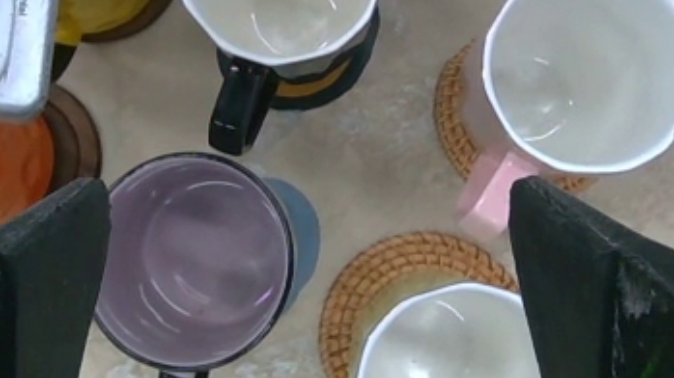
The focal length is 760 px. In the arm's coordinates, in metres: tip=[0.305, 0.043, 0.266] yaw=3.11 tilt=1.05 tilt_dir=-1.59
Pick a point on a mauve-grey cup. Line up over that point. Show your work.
Mauve-grey cup: at (196, 267)
Spot straight below the gripper: (326, 214)
Gap right in the image ≈ -0.067 m
Gap up in the image ≈ -0.027 m
Image right, in the arm's axes = (cos(yaw), sin(yaw)) = (cos(3.11), sin(3.11)) = (-1.000, 0.032)
Image up, in the arm's axes = (-sin(yaw), cos(yaw)) = (-0.032, -1.000)
Move = gap right × image right + gap up × image up = -0.067 × (-1.000, 0.032) + (-0.027) × (-0.032, -1.000) = (0.068, 0.025) m
New position = tip + move = (0.305, 0.043) + (0.068, 0.025) = (0.373, 0.068) m
Distance to move = √(0.068² + 0.025²) = 0.072 m
Lined up to begin with (within 0.02 m)? 0.072 ≥ 0.02, so no
